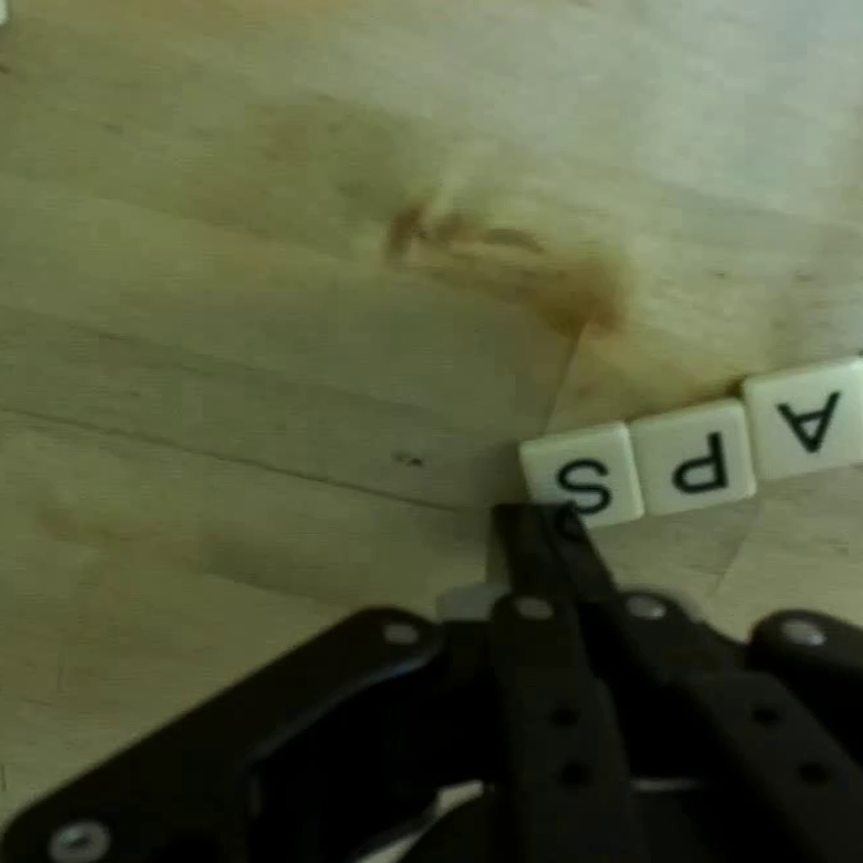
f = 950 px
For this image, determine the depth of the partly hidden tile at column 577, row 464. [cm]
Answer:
16.9cm from the camera.
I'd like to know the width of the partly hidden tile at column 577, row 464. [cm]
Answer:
Roughly 1.9cm.
